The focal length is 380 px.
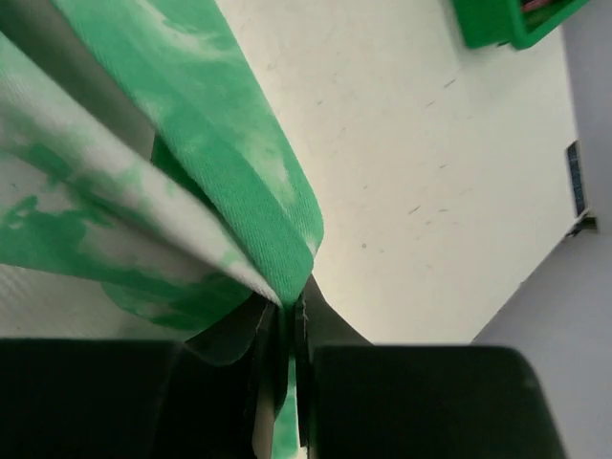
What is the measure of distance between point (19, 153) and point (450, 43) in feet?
1.257

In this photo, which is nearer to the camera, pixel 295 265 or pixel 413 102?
pixel 295 265

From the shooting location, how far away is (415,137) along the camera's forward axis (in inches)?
13.92

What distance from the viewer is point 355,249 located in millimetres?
329

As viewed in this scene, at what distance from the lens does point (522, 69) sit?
43.4cm

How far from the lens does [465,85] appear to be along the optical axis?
15.10 inches

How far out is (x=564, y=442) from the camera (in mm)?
342

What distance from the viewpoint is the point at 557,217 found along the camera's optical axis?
1.687ft

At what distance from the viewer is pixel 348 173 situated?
31.7cm

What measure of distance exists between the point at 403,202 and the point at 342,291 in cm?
10.3

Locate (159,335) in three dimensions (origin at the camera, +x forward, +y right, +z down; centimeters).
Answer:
(23.8, -9.4, 6.4)

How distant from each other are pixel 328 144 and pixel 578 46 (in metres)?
0.413

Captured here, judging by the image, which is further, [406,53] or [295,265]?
[406,53]

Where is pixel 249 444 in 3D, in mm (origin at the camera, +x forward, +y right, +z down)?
(63, -10, 35)

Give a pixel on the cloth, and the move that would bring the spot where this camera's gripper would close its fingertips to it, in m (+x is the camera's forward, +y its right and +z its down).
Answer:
[219, 163], offset (-0.068, -0.013, -0.032)

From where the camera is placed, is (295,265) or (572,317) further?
(572,317)

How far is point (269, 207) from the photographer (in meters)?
0.082

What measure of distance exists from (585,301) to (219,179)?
554mm
